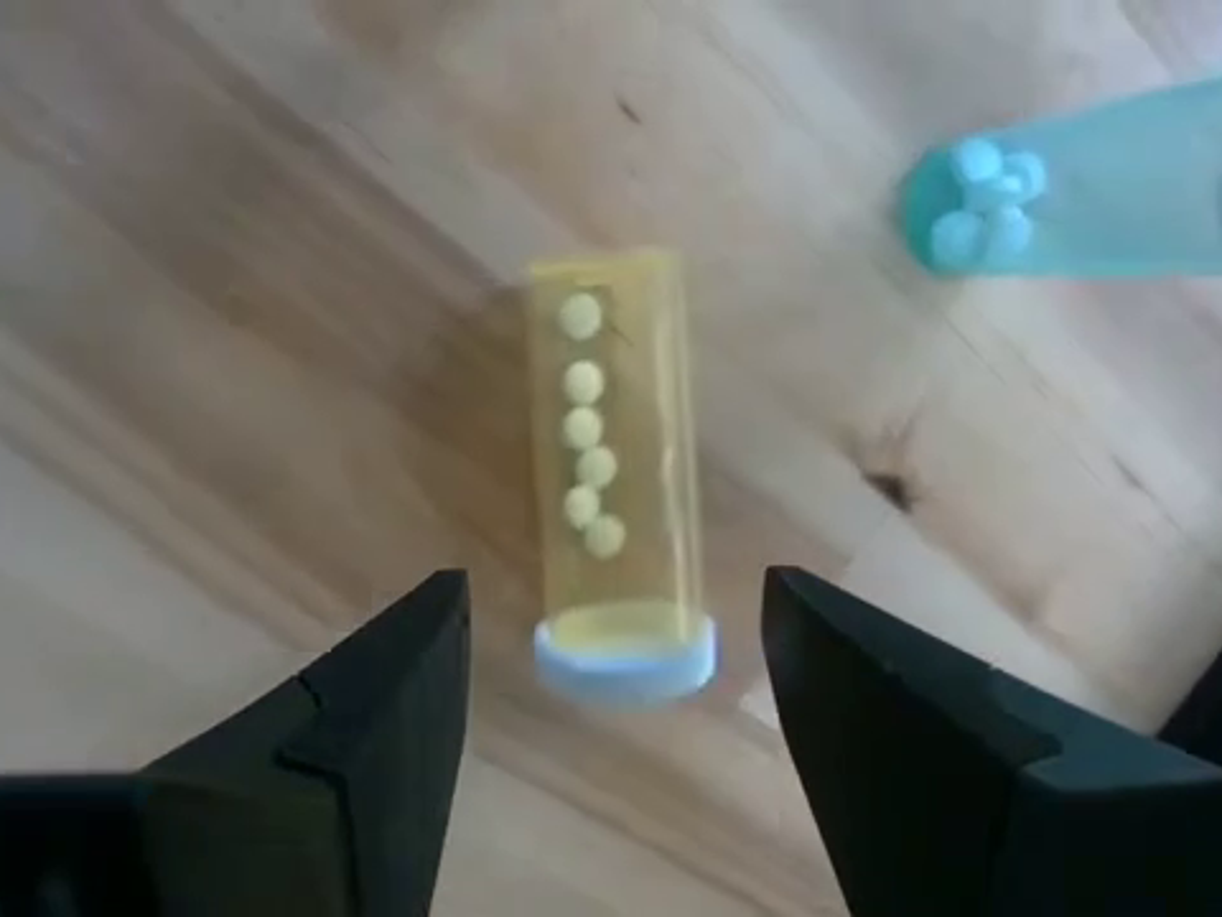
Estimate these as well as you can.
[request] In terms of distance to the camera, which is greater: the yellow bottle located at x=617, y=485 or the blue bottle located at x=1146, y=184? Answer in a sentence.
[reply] Of the yellow bottle located at x=617, y=485 and the blue bottle located at x=1146, y=184, the one sitting further away is the yellow bottle.
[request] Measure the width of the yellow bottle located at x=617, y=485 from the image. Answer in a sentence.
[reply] The real-world width of the yellow bottle located at x=617, y=485 is close to 2.7 cm.
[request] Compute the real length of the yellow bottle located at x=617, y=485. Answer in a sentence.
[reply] Tip to tip, the yellow bottle located at x=617, y=485 measures about 7.0 cm.
